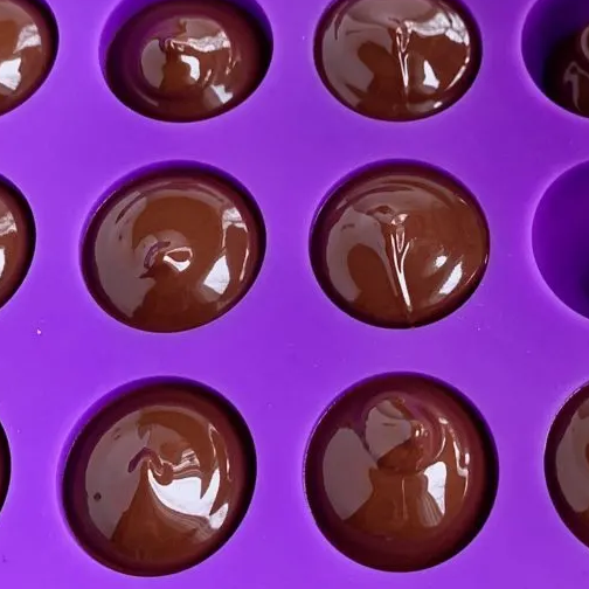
<question>How wide does the melted chocolate @ (399, 472) measure (cm)? Number only.</question>
<answer>2.6</answer>
<question>Guess how far the melted chocolate @ (399, 472) is from the lens. (Unit: cm) Number only.</question>
<answer>23.4</answer>
